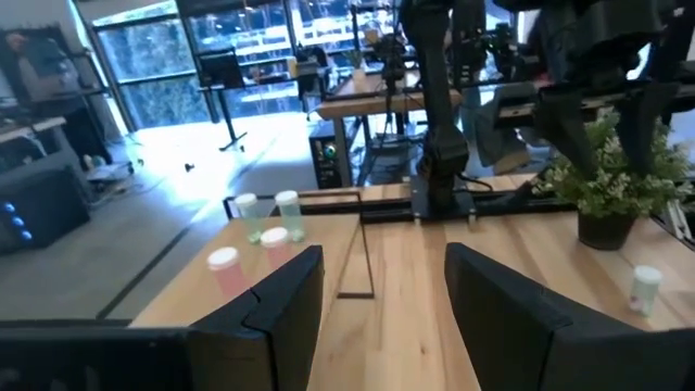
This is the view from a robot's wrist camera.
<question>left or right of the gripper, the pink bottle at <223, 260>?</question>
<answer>left</answer>
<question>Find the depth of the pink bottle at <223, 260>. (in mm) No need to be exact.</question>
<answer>318 mm</answer>
